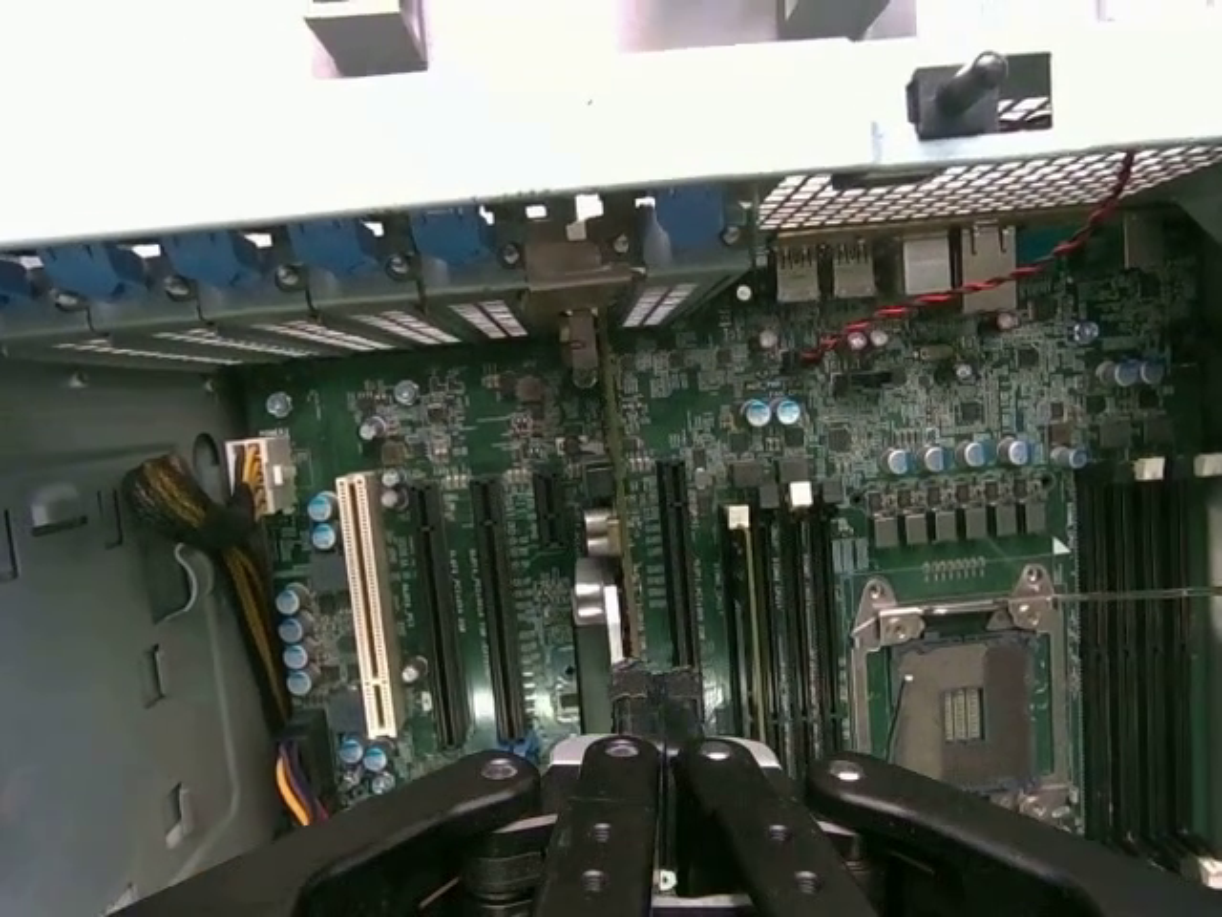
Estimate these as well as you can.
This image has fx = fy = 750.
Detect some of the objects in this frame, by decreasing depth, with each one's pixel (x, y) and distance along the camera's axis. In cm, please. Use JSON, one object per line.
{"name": "green motherboard", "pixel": [871, 543], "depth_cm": 25.7}
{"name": "black cable bundle", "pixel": [163, 491], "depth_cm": 17.9}

